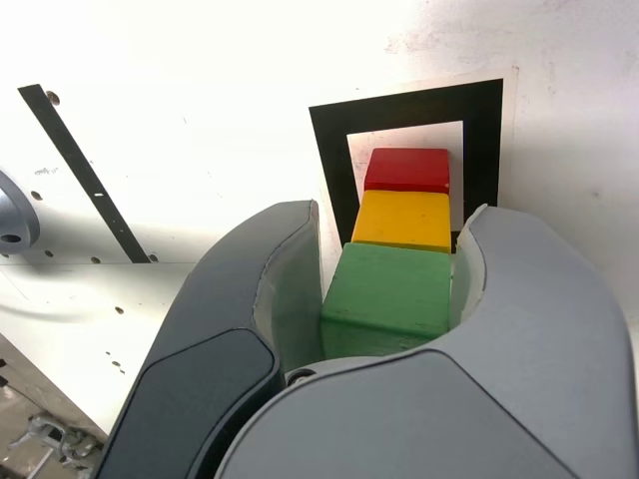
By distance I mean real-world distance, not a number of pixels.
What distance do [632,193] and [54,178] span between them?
0.376m

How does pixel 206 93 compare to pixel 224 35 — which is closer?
pixel 224 35

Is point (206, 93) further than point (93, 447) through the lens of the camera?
No

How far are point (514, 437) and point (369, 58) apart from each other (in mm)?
181

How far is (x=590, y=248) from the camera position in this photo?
225mm

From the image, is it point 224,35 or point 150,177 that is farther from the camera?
point 150,177

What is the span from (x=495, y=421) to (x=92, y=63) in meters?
0.267

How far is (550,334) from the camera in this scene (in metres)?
0.063

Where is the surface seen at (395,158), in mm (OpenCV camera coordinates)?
(42, -43, 206)

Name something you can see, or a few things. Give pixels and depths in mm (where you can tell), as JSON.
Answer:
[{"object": "green cube", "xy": [389, 293]}, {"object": "yellow cube", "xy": [404, 221], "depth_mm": 165}]

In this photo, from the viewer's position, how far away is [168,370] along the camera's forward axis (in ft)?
0.228

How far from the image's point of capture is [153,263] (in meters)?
0.329

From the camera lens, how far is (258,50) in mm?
200

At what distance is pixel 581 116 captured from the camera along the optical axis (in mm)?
184

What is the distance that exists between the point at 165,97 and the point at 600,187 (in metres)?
0.247

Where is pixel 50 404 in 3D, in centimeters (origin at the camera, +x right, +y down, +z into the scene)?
(-195.0, 120.7, 282.8)

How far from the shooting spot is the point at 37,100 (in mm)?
253

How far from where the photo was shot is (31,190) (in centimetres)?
30.8
